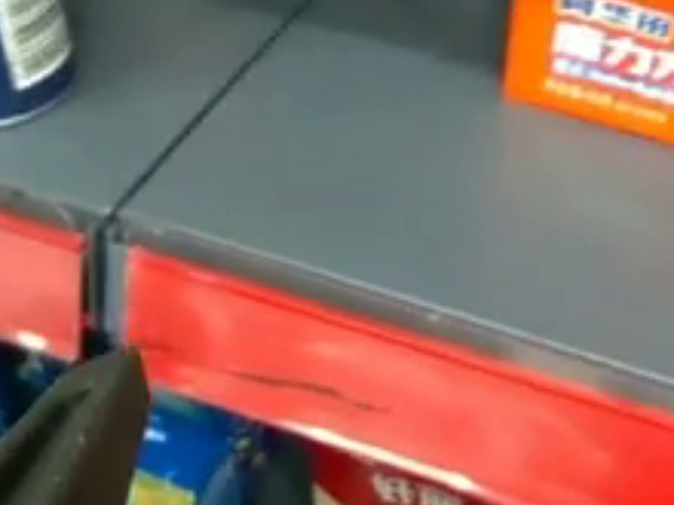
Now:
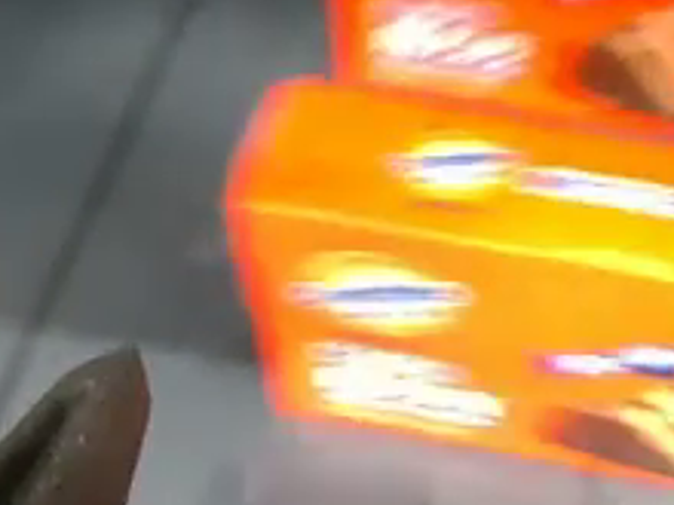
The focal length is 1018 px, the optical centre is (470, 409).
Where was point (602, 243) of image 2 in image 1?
out of view
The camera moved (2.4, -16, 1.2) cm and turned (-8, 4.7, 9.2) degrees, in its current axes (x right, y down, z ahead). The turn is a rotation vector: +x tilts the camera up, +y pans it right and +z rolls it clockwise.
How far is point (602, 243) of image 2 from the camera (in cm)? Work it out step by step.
Match in image 1: out of view, so can't triangulate
Depth ~ 23.3 cm
